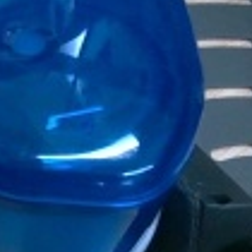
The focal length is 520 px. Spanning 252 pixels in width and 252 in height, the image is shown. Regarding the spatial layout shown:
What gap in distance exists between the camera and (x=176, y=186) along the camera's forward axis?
0.088 m

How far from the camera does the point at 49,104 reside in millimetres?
73

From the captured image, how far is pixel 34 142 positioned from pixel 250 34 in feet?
0.989

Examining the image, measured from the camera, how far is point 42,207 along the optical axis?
0.071 meters

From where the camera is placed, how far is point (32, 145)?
0.228 feet

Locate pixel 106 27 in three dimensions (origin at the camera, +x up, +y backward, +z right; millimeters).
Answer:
(15, -80, -3)

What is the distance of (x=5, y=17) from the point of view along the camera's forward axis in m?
0.078

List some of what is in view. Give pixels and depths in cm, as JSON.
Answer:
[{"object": "blue cap", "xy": [65, 73], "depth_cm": 7.6}]

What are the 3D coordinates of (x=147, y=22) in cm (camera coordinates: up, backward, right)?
(1.5, -8.2, 0.3)

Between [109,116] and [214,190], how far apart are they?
0.022 m

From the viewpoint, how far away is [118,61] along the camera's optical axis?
7.8cm

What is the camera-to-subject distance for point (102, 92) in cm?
7.6

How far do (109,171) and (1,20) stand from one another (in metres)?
0.028

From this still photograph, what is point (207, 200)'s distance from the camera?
0.083 meters
